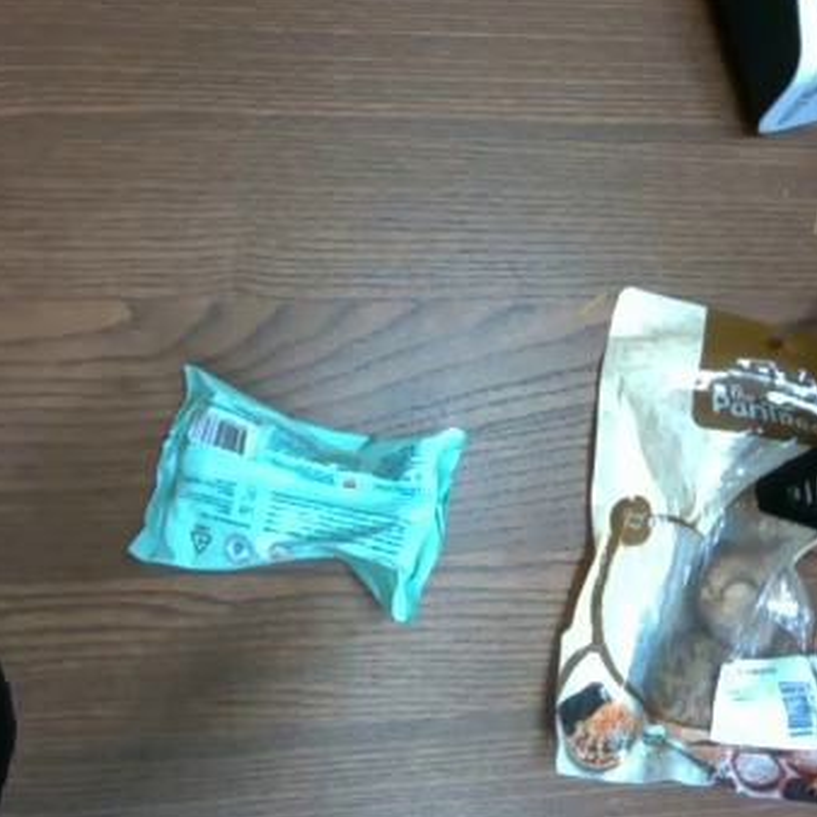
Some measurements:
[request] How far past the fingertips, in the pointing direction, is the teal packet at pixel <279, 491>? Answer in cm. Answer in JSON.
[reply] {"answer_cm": 20.5}
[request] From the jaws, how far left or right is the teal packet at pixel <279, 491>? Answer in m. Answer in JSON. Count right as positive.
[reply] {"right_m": -0.055}
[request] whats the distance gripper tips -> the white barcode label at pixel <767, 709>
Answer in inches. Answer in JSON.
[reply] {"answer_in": 13.8}
